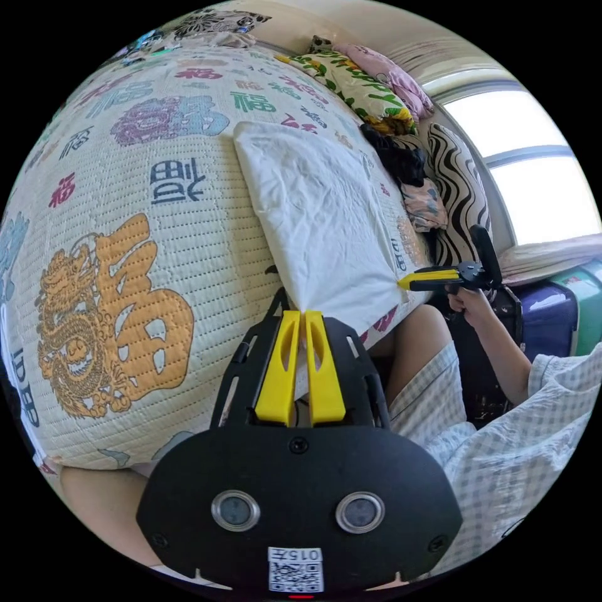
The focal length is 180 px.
Operator: Would pixel (189, 377) be more than 9 inches from the camera in this shot?
A: No
B: Yes
Robot: A
Operator: which is deeper pixel (187, 332) or pixel (317, 402)
A: pixel (317, 402)
B: pixel (187, 332)
Robot: B
Operator: Who's closer to the camera, pixel (160, 249) or pixel (239, 155)?
A: pixel (160, 249)
B: pixel (239, 155)
Robot: A
Operator: camera to pixel (283, 254) distance pls
A: 7 inches
B: 10 inches
Robot: A
Operator: distance from camera to pixel (226, 201)?
A: 12 inches
B: 2 inches
C: 4 inches
D: 7 inches
Robot: D
